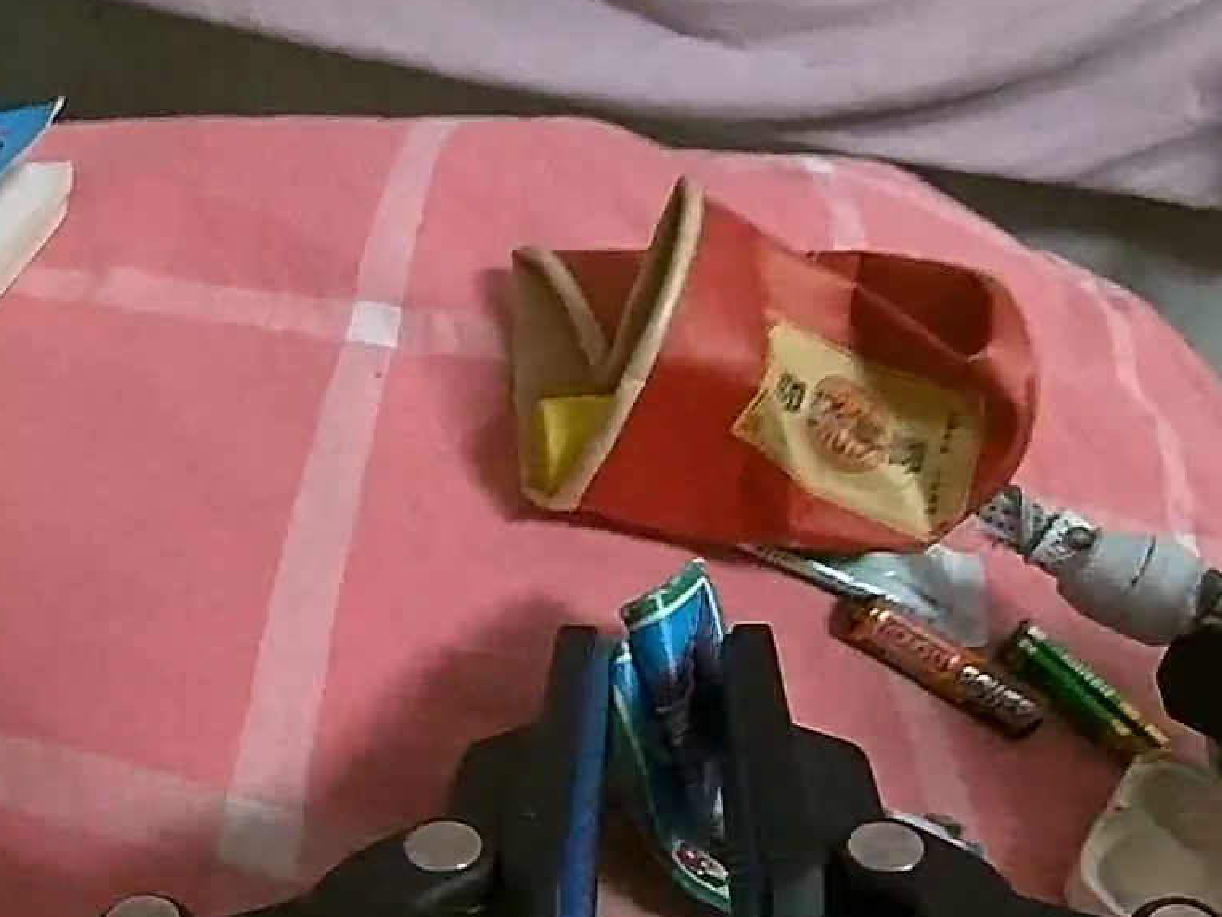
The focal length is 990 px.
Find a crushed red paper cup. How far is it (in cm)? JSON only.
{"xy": [776, 394], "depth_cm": 15.9}
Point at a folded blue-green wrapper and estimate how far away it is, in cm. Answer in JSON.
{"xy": [672, 706], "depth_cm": 11.5}
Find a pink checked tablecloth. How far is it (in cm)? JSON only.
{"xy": [136, 546], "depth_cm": 12.7}
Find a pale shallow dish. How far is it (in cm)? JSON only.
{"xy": [1160, 826], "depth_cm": 14.3}
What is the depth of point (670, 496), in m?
0.16
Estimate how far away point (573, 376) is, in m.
0.16
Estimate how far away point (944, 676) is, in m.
0.17
